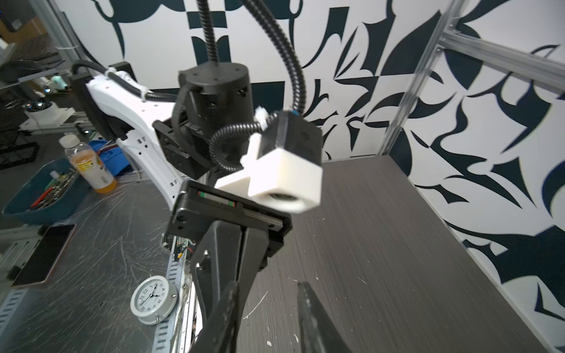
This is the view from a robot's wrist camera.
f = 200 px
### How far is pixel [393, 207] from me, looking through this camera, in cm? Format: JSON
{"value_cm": 66.7}

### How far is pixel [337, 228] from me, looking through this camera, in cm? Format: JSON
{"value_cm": 61.3}

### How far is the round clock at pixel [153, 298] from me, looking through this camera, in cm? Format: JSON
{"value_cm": 44.3}

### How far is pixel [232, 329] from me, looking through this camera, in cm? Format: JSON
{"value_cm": 7.6}

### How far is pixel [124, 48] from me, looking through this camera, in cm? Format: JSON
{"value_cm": 51.9}

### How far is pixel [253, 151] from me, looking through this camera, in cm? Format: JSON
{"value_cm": 11.9}

